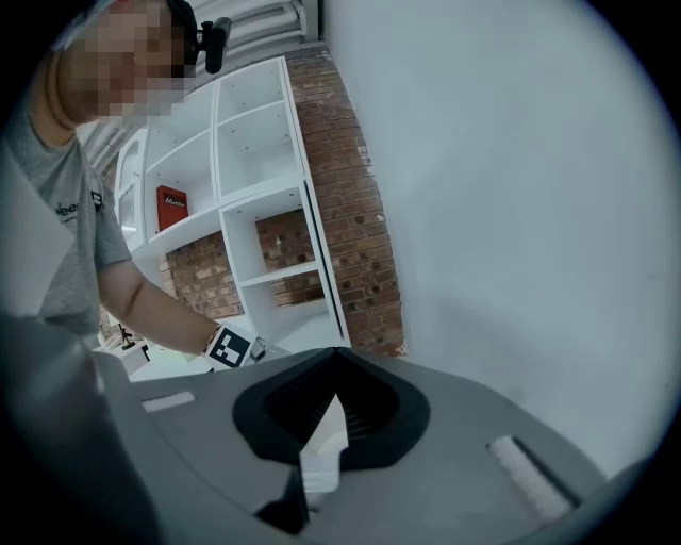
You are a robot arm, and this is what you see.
Q: distance between the spot at pixel (324,273) and the brick wall @ (356,212)?
approx 42.2 centimeters
Q: distance between the spot at pixel (362,126) and the spot at pixel (396,214)?
approx 50.3 centimeters
Q: distance between the spot at pixel (438,302) and the spot at pixel (379,271)?
approx 34.8 centimeters
